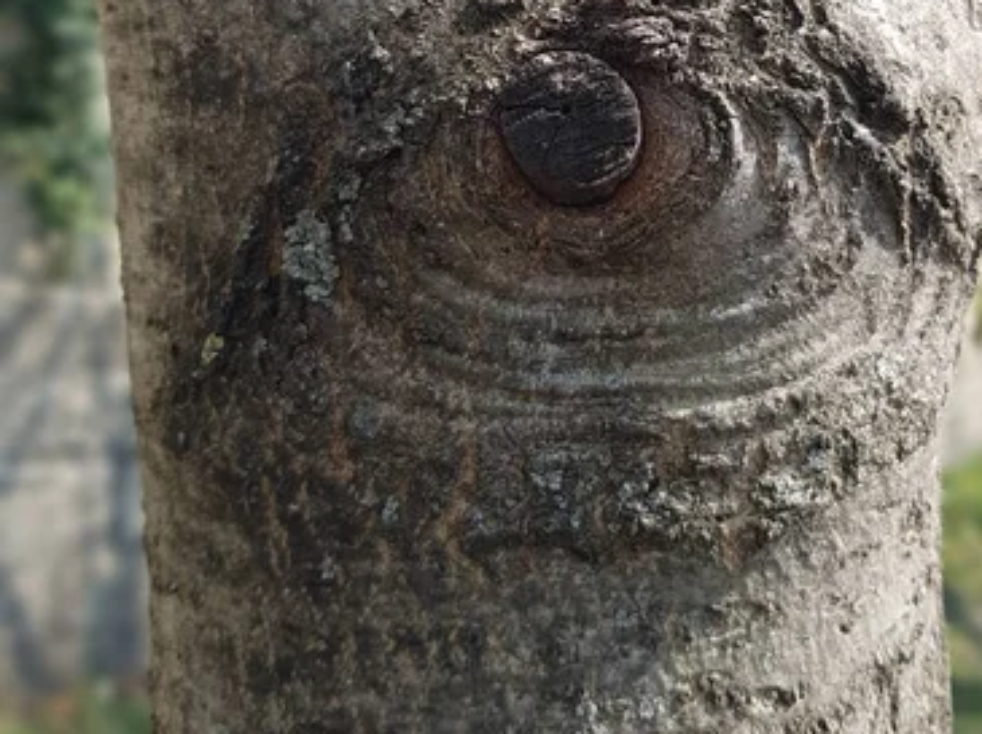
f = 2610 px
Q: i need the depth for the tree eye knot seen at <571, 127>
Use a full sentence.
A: The z-distance from the camera to the tree eye knot seen at <571, 127> is 24.4 inches.
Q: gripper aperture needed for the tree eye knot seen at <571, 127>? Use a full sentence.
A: A gripper closing on the tree eye knot seen at <571, 127> needs an opening of about 1.3 inches.
